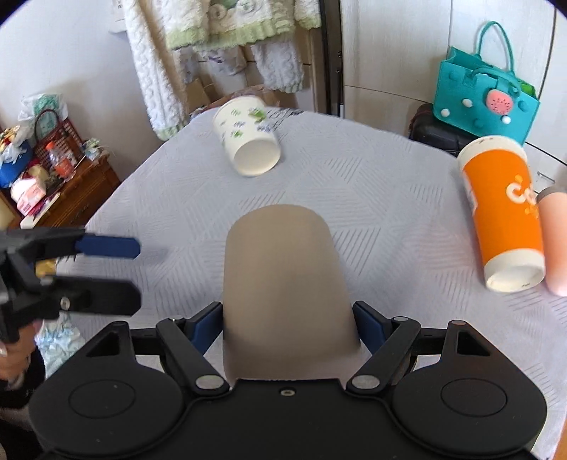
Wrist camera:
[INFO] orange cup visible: YES
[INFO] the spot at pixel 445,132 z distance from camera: 590 millimetres
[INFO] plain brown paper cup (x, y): 284,280
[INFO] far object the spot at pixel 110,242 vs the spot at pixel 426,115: the spot at pixel 426,115
